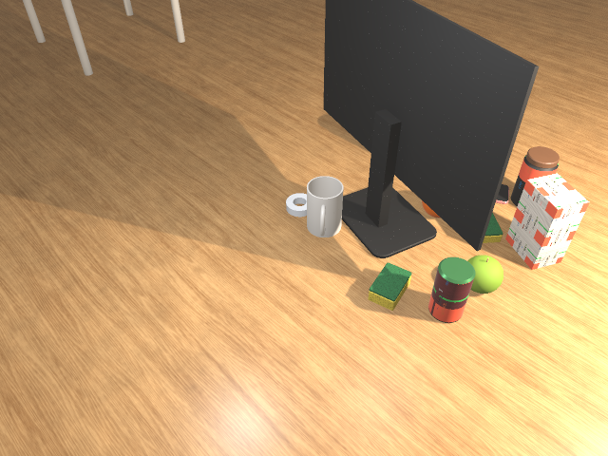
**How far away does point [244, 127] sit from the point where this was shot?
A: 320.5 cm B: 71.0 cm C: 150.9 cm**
C

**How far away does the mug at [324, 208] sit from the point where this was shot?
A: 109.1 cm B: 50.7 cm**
A

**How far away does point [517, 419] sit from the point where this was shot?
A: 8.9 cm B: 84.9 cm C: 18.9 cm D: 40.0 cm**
B

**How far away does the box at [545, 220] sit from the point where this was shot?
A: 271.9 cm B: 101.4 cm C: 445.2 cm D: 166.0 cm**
B

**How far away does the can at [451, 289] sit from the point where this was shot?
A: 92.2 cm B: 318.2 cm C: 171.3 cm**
A

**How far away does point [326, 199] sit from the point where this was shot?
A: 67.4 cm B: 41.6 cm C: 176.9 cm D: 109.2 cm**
D

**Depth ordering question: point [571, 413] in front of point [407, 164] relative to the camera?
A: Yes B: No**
A

